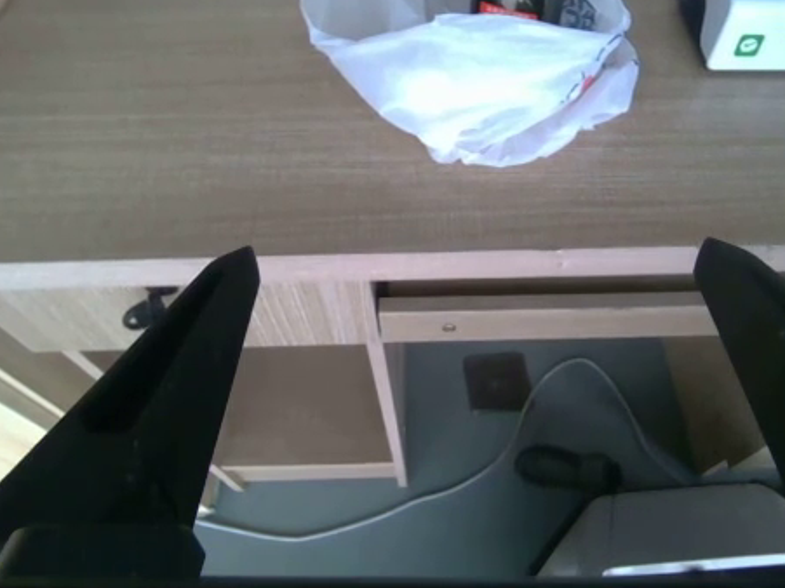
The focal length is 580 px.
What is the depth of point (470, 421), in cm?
96.9
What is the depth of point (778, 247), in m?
0.344
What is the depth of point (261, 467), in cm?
83.6
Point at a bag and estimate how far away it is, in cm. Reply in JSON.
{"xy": [493, 84], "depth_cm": 33.5}
